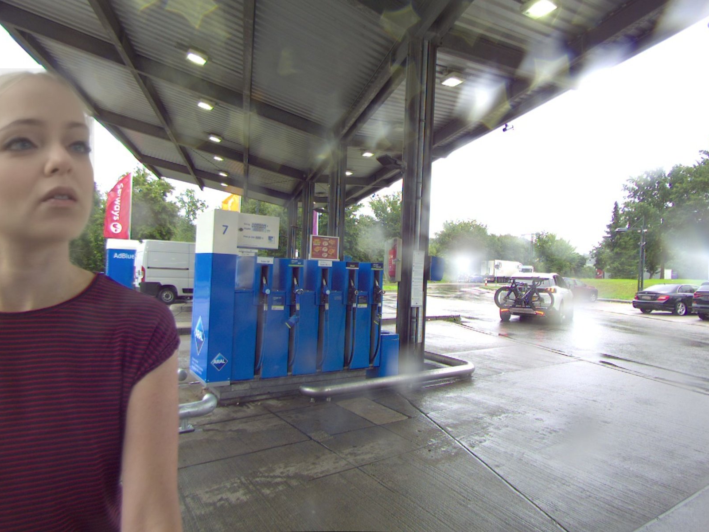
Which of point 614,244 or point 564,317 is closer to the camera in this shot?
point 564,317

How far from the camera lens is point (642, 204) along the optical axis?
47.3 m

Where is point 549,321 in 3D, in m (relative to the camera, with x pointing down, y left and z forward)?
(1.61, -6.31, 13.15)

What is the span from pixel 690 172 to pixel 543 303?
4320 cm

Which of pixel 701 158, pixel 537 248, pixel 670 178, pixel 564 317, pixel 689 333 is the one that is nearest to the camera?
pixel 689 333

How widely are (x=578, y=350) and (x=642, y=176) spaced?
51.1 meters

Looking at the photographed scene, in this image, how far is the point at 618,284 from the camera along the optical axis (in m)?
38.1

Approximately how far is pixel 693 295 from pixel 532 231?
65.7 m

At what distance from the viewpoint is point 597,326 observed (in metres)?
12.1

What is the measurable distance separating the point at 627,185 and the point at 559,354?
2151 inches

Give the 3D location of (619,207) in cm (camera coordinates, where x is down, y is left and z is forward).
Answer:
(-656, -3251, 5087)

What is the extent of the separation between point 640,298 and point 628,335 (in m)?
12.5

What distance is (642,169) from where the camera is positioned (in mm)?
48897

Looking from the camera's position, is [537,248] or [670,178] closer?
[670,178]

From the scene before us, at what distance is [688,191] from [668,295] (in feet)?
106

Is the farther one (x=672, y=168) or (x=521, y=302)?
(x=672, y=168)

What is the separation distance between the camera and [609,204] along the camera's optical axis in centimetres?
4676

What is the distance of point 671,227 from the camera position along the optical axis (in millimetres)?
44009

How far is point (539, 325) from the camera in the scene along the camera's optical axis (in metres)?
12.6

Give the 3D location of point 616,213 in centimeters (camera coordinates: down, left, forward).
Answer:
(-534, -2923, 4635)

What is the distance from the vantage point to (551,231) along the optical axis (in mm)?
77688

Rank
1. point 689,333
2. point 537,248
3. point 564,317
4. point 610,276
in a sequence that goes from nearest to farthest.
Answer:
1. point 689,333
2. point 564,317
3. point 610,276
4. point 537,248

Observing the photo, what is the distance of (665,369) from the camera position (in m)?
6.92
